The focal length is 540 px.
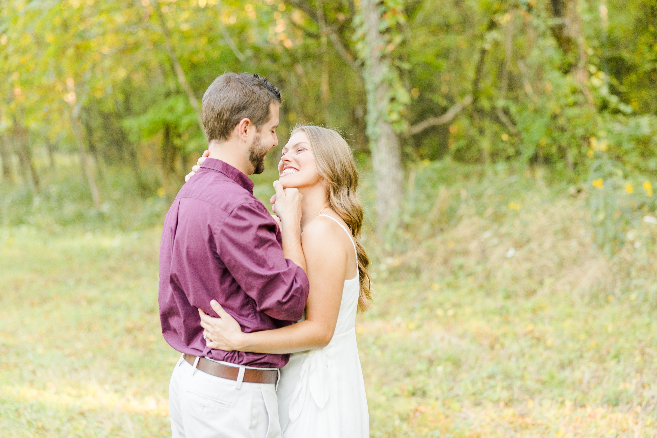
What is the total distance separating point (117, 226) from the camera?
12.5 m

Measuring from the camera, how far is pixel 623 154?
706 centimetres

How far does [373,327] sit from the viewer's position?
5616mm

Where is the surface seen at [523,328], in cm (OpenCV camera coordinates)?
(185, 104, 510)

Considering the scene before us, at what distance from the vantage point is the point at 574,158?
24.2 ft

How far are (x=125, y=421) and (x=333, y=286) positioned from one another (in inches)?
105

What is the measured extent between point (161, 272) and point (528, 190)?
20.9 feet

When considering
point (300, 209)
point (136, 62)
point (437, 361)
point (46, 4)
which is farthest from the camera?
point (136, 62)

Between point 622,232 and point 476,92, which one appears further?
point 476,92

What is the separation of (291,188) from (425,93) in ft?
37.4

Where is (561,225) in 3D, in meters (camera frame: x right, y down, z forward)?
(2.75, 0.08, 6.35)

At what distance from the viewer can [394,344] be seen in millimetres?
5121

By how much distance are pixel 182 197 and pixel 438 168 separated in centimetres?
711

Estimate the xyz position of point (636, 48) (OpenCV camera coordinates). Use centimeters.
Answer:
(574, -318, 1002)

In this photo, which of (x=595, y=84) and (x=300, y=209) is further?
(x=595, y=84)

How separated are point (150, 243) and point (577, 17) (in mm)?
8144

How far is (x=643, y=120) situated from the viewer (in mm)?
7050

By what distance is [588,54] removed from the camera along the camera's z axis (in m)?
7.91

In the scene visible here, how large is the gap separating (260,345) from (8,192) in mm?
17100

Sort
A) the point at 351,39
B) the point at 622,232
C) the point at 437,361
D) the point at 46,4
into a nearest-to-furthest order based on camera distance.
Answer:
the point at 437,361
the point at 622,232
the point at 46,4
the point at 351,39

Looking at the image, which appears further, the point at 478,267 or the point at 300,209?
the point at 478,267

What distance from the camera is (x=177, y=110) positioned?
1155 cm

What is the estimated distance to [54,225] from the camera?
12844mm
